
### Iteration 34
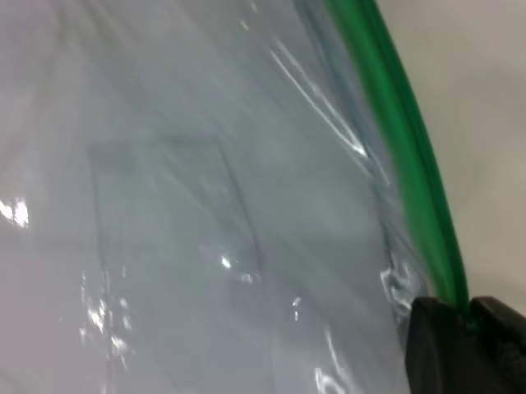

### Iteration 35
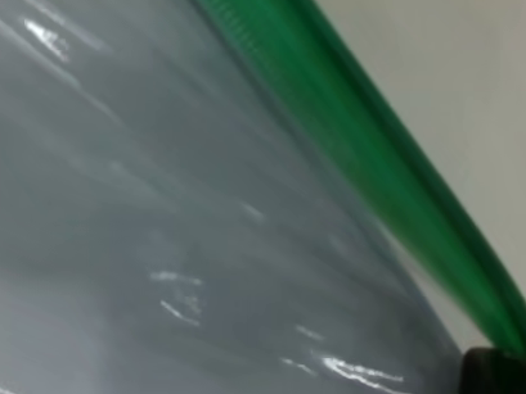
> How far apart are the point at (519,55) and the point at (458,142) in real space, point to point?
About 2.5 cm, straight-line.
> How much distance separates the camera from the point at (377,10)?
I'd estimate 16.2 cm.
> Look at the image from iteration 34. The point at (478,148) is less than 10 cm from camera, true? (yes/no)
No.
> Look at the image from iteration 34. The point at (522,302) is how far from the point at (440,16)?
About 10.6 cm apart.
